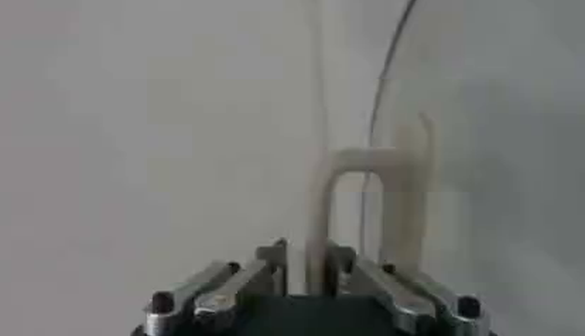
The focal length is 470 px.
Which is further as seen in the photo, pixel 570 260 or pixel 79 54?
pixel 79 54

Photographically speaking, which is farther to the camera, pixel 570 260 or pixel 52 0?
pixel 52 0

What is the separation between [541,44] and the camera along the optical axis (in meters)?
0.195

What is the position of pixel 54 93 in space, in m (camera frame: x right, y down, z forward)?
(-0.277, -0.086, 0.527)

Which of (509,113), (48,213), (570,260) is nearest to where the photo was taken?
(570,260)

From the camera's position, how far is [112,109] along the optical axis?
0.540m

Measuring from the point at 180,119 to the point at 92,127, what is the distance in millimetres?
103

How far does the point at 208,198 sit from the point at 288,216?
0.340 ft

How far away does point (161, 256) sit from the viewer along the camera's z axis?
58.6cm

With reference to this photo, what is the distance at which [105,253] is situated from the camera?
1.890ft

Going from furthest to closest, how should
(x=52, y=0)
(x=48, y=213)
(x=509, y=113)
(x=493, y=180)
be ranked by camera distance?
(x=48, y=213), (x=52, y=0), (x=493, y=180), (x=509, y=113)

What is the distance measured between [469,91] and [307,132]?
1.083ft

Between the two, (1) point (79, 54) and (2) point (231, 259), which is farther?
(2) point (231, 259)

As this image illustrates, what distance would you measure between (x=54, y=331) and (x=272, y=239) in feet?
0.972

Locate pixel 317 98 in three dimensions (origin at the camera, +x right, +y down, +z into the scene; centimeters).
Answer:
(3.0, -8.5, 56.5)

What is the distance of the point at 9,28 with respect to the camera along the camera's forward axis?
50.5 cm

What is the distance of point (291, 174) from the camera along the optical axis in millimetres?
584

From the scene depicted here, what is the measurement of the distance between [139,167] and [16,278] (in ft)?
0.676

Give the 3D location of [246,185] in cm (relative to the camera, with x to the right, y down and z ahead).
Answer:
(-5.7, 2.1, 58.0)

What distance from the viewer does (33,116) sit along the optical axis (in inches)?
20.85

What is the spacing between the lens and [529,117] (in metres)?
0.212

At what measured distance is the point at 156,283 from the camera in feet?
1.943

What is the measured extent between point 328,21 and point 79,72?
291mm
